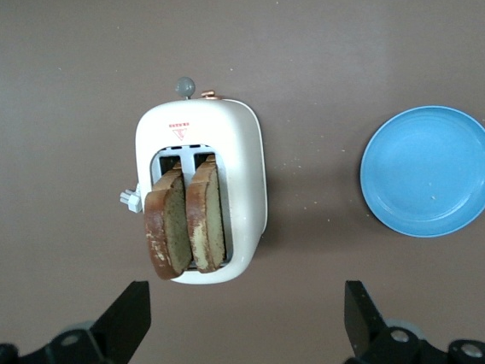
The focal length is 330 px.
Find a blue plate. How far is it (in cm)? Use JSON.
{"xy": [430, 161], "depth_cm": 50.2}
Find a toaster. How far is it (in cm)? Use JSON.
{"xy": [185, 131], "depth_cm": 37.1}
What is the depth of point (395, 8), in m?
0.481
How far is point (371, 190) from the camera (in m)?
0.512
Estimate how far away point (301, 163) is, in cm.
52.9
